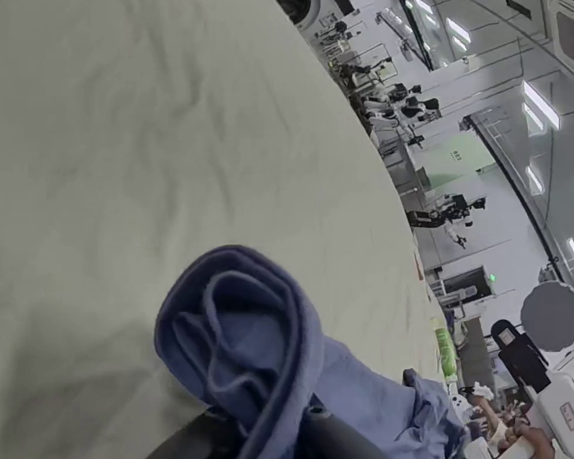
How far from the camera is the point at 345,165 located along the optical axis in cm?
67.2

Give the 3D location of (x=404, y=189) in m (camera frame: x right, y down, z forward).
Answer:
(2.212, -0.776, 6.018)

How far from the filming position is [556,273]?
7.068 metres

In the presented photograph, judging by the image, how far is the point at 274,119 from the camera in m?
0.391

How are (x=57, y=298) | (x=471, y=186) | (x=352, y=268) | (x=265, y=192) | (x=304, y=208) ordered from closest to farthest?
(x=57, y=298) < (x=265, y=192) < (x=304, y=208) < (x=352, y=268) < (x=471, y=186)

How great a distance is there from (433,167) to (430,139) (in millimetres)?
2134

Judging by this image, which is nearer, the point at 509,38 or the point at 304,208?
the point at 304,208

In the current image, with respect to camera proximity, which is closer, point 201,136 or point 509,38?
point 201,136

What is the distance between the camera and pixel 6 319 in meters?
0.081

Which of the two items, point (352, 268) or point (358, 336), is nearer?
point (358, 336)

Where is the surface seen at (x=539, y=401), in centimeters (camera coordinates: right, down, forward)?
(31.9, 20.7, 29.8)

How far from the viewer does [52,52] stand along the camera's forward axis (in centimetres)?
12.7

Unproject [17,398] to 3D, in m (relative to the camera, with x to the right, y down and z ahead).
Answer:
(-0.087, 0.054, 0.074)

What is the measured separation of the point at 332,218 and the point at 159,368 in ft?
1.129

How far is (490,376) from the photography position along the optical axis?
2.976 meters

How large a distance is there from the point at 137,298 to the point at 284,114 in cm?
36.0

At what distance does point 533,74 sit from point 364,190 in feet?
27.849

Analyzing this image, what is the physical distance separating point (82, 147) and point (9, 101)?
0.138 ft

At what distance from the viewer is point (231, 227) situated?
0.224m

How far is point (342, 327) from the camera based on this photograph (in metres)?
0.339

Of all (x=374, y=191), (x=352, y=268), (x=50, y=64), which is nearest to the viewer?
(x=50, y=64)

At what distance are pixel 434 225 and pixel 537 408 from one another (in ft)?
15.464

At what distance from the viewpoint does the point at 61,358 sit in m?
0.094
